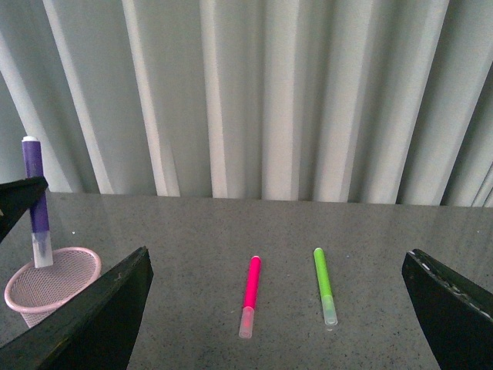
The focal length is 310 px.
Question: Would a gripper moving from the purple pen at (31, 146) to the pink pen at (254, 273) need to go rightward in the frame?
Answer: yes

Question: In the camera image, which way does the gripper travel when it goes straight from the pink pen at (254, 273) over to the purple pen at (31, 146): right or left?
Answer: left

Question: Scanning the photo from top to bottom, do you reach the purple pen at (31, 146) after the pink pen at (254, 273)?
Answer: no

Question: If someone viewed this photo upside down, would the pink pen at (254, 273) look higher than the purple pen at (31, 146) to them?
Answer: yes

